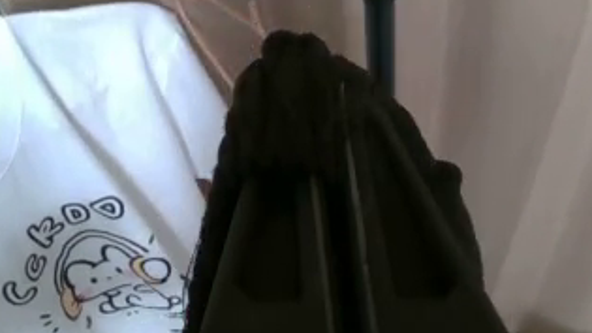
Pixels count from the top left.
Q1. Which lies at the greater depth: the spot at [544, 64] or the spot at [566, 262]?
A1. The spot at [566, 262]

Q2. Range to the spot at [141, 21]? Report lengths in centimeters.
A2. 58.9cm

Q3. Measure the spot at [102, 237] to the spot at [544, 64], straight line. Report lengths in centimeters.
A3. 53.7cm

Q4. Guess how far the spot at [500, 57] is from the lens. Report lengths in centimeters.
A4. 71.4cm

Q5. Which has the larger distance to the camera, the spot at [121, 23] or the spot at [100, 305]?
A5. The spot at [100, 305]

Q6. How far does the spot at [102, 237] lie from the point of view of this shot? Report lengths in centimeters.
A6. 69.3cm

